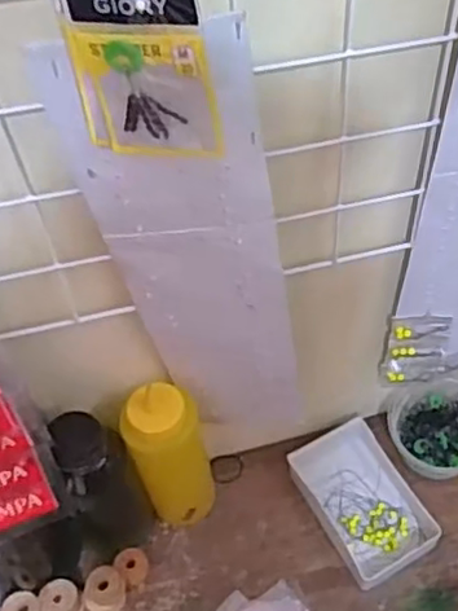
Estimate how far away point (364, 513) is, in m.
0.724
